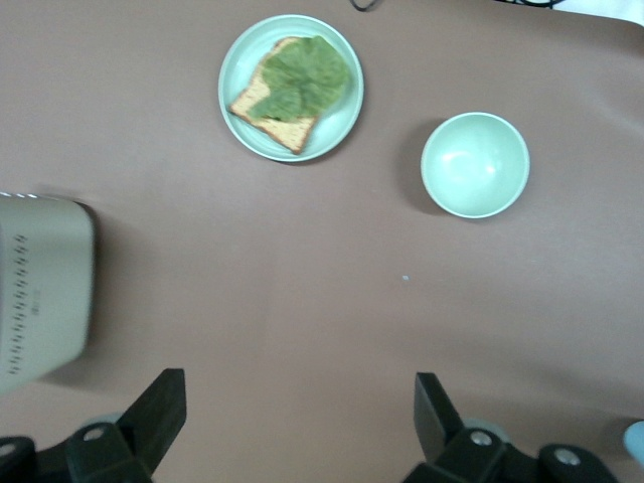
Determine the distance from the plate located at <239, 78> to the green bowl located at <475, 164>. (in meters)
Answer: 0.354 m
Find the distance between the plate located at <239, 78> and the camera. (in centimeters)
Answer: 55.4 cm
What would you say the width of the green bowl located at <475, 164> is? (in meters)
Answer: 0.141 m
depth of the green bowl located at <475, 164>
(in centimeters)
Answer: 54.4 cm
